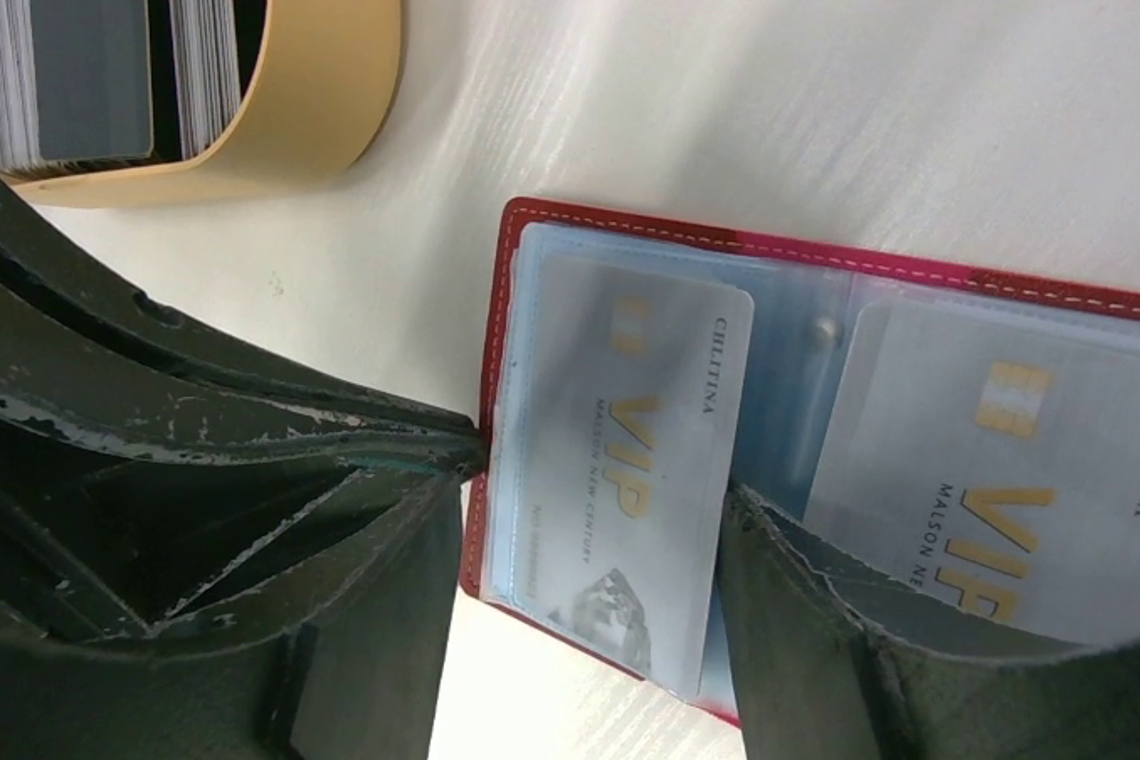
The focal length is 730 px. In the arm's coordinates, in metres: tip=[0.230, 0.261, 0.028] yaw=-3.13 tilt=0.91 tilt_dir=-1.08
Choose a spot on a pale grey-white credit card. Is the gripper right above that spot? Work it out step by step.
Pale grey-white credit card: pixel (1028, 446)
Going straight down, the gripper lands at: (600, 482)
Error right in the image ~ 0.078 m
Error up in the image ~ 0.014 m
Image right, in the arm's axes = (cos(yaw), sin(yaw)) = (cos(-3.13), sin(-3.13)) = (-1.000, -0.012)
Image up, in the arm's axes = (-sin(yaw), cos(yaw)) = (0.012, -1.000)
Move = error right * image right + error up * image up = 0.078 * (-1.000, -0.012) + 0.014 * (0.012, -1.000) = (-0.078, -0.015) m
Goal = tip + move = (0.230, 0.261) + (-0.078, -0.015) = (0.152, 0.246) m
Length of the move = sqrt((-0.078)**2 + (-0.015)**2) = 0.079 m
Lined up (within 0.02 m)? 0.079 >= 0.02, so no
